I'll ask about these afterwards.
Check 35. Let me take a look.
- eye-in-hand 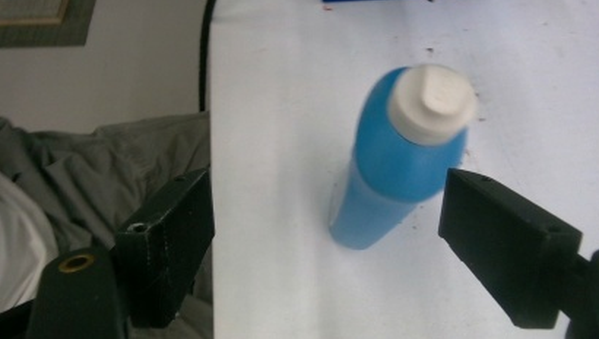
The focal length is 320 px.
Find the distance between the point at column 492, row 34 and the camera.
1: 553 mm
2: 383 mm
2

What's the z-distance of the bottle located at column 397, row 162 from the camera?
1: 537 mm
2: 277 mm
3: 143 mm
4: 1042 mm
3

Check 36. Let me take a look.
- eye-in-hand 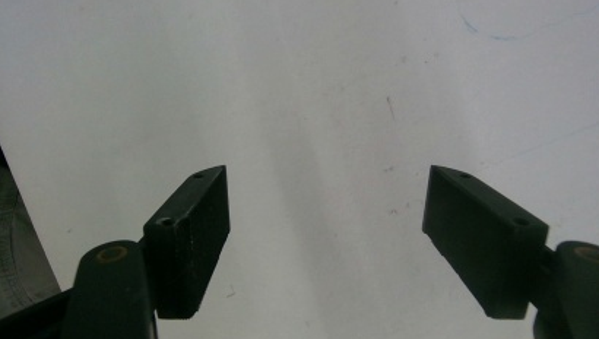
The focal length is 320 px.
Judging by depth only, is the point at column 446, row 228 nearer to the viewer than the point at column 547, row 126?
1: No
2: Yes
2

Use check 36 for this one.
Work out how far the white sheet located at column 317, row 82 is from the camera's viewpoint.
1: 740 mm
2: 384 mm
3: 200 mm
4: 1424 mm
3

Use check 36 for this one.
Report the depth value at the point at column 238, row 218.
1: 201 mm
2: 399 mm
1

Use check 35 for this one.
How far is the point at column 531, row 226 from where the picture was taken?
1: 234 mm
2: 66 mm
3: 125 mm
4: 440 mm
2

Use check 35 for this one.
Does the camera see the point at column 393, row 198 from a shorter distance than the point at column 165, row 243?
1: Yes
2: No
2

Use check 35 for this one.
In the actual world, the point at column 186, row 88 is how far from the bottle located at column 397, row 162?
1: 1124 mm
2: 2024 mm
1

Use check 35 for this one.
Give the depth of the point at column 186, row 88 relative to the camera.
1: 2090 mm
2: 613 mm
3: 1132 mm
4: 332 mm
3

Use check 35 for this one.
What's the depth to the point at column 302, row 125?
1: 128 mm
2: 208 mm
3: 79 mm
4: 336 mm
4

